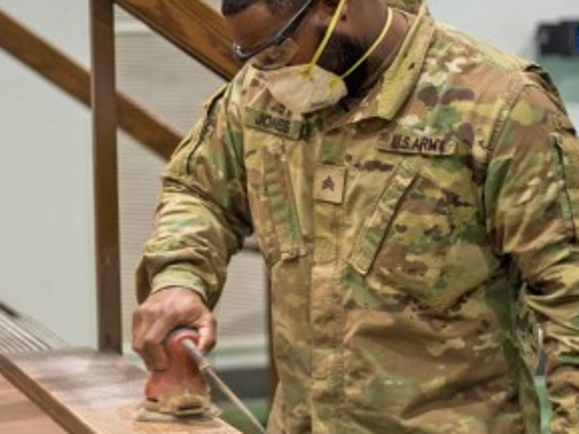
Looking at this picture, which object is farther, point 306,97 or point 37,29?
point 37,29

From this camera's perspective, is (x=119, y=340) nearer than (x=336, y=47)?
No

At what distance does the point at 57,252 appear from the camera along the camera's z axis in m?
6.80

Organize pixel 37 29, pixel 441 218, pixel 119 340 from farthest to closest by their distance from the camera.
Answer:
pixel 37 29, pixel 119 340, pixel 441 218

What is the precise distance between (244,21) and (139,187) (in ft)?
14.5

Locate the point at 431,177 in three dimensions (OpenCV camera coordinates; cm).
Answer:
(20, -6, 241)

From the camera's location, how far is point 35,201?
674 cm

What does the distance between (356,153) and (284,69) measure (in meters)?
0.16

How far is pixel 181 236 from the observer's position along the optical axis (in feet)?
8.45

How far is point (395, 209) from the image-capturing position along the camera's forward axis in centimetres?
243

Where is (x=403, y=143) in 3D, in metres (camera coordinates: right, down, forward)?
(0.16, -0.11, 2.42)

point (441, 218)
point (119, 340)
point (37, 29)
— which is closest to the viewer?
point (441, 218)

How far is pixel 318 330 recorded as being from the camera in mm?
2519

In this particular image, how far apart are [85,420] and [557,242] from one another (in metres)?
0.71

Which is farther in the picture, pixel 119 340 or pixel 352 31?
pixel 119 340

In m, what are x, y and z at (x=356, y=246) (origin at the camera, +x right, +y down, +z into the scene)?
(0.10, 0.04, 2.47)

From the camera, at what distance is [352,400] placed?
248cm

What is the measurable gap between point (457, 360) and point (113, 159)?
0.85 meters

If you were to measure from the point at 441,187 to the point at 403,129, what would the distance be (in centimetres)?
10

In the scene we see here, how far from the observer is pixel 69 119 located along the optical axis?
673cm

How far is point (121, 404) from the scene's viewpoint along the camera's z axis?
2.49m

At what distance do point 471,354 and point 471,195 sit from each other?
23 centimetres

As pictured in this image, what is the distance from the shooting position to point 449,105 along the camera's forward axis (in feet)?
7.88
